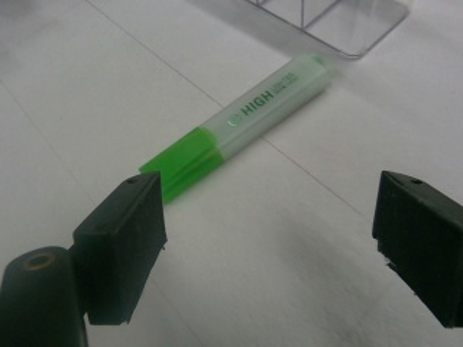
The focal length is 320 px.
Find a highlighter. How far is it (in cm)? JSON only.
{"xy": [243, 126], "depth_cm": 16.4}
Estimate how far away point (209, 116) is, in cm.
18.8
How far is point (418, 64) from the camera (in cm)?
18.2
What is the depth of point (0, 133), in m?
0.206
